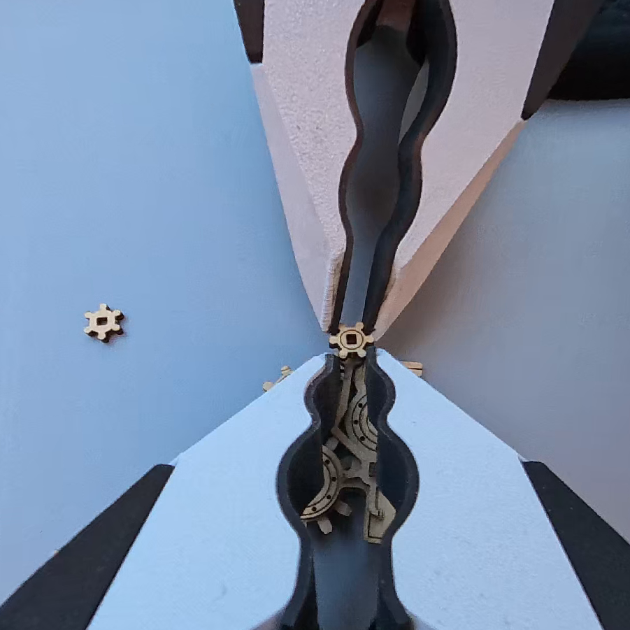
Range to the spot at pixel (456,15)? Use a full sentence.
The distance between the lens and the spot at pixel (456,15) is 13.2 cm.

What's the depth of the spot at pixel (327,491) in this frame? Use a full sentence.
Looking through the camera, the spot at pixel (327,491) is about 14.8 cm away.

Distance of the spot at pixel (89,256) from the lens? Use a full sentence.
Seen from the camera, the spot at pixel (89,256) lies at a depth of 19.5 cm.

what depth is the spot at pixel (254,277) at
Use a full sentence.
The camera is separated from the spot at pixel (254,277) by 18.7 cm.

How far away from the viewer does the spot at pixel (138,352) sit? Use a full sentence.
Along the camera's viewing axis, the spot at pixel (138,352) is 17.8 cm out.

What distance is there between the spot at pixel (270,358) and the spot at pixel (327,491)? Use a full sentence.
A straight line from the spot at pixel (270,358) to the spot at pixel (327,491) would be 4.6 cm long.

